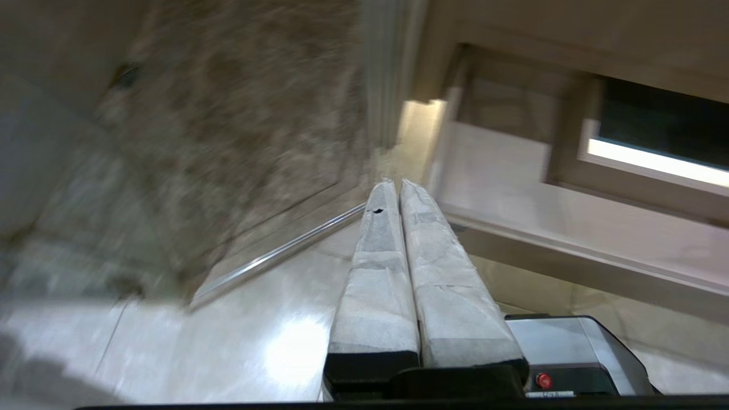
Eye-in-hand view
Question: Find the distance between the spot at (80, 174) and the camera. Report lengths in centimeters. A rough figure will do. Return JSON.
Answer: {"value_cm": 98}

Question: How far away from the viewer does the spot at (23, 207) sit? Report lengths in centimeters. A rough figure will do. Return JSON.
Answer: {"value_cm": 92}

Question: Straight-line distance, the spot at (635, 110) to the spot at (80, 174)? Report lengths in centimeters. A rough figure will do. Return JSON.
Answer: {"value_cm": 139}

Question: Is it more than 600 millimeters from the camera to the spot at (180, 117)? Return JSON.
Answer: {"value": true}

